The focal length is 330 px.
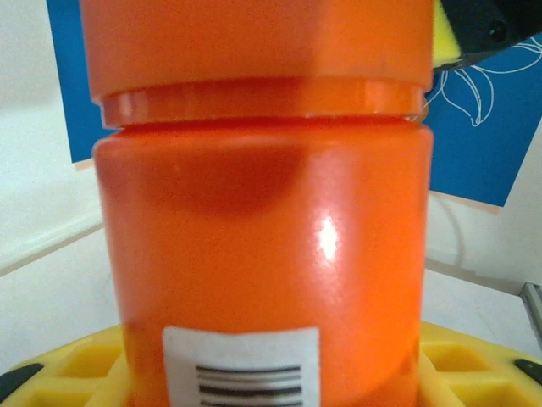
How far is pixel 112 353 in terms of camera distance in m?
0.070

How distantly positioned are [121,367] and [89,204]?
60.6 cm

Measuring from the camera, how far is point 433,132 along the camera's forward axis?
56.5cm

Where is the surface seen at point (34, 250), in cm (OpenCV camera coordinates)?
(-37.2, 7.4, 51.7)

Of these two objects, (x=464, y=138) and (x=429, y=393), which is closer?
(x=429, y=393)

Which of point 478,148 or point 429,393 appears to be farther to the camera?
point 478,148

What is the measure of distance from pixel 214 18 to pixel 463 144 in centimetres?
61.1

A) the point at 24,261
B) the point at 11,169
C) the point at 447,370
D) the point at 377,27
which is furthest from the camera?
the point at 24,261

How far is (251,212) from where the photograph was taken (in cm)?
4.4

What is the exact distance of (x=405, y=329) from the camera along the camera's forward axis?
0.179 ft

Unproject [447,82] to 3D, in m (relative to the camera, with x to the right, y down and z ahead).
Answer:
(0.284, -0.194, 0.532)

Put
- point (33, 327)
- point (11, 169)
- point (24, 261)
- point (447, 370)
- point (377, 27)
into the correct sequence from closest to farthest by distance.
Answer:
point (377, 27) < point (447, 370) < point (33, 327) < point (11, 169) < point (24, 261)

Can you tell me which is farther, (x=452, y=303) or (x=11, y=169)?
(x=452, y=303)

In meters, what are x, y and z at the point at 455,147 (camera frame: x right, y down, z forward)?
(0.310, -0.093, 0.559)

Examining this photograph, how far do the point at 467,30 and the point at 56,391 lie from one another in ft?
0.418

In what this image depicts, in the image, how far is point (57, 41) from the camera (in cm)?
47.4

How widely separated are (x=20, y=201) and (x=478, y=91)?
0.713m

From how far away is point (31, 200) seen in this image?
49.6 centimetres

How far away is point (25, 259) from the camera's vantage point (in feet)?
1.657

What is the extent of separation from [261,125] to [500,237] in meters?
0.668

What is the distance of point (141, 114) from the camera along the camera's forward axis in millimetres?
48

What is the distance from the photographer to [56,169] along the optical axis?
521 millimetres

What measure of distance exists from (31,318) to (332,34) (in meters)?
0.495
